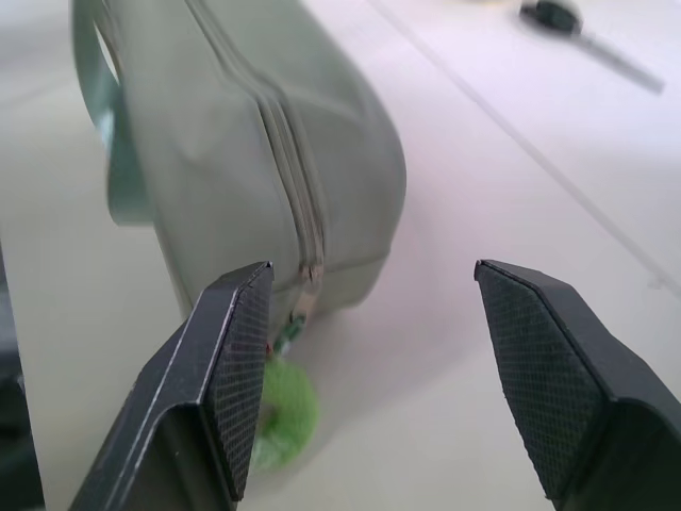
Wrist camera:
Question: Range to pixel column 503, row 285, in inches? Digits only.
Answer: 3.5

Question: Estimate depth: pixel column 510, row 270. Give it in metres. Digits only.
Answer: 0.088

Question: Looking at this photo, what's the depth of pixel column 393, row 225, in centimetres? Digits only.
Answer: 17.2

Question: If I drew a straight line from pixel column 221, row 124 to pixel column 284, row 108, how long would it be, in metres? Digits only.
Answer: 0.022

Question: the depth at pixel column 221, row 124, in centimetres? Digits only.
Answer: 14.0

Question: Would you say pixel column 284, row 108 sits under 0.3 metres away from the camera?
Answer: yes

